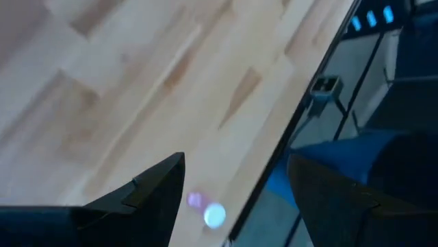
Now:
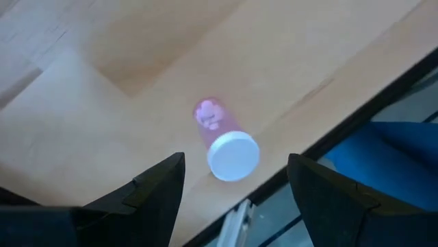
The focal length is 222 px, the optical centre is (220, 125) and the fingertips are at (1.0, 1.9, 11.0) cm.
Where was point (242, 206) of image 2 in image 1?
[226, 245]
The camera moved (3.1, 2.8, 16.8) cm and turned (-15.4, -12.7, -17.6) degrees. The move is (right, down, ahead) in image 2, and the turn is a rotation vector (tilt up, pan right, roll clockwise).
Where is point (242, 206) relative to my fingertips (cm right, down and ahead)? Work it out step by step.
In image 1: (226, 245)
Lens distortion: small, but the shift is too small to rely on once the turn is undone
Estimated depth ≈ 22.6 cm
Right of the camera = (x − centre x) × depth ÷ focal length = (242 − 220) × 22.6 ÷ 222 = 2.2 cm
Down from the camera = (y − centre y) × depth ÷ focal length = (206 − 125) × 22.6 ÷ 222 = 8.2 cm
From the fingertips = (right, down, depth) − fingertips = (2.2, 8.2, 22.6) − (1.0, 1.9, 11.0) = (1.2, 6.3, 11.6) cm
Would the fingertips close on that exact spot? no
